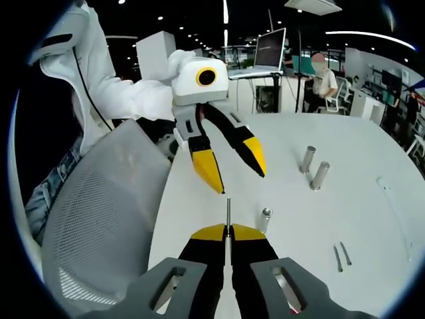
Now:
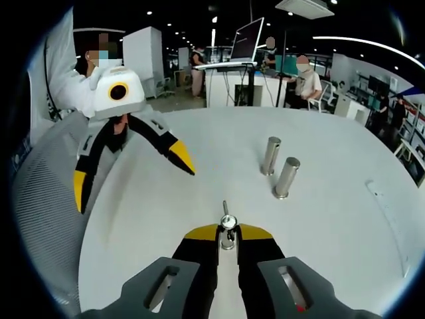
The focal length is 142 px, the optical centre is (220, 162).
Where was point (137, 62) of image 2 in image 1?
[154, 68]
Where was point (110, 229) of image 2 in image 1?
[187, 224]
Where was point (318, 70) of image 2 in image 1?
[332, 65]
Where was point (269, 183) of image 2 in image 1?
[307, 179]
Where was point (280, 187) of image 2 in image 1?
[316, 181]
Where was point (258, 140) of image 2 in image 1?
[294, 145]
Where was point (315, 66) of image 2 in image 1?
[329, 61]
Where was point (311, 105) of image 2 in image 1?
[328, 103]
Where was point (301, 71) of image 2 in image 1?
[318, 71]
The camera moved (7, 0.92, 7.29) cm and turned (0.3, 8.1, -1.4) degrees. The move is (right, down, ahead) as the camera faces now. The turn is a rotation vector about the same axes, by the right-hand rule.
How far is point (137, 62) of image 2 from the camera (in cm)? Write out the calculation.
In image 1: (154, 68)
Lens distortion: too large to triangulate
Depth by eye: about 252.1 cm
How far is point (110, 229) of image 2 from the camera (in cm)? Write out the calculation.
In image 1: (187, 224)
Lens distortion: too large to triangulate
Depth by eye: about 14.3 cm
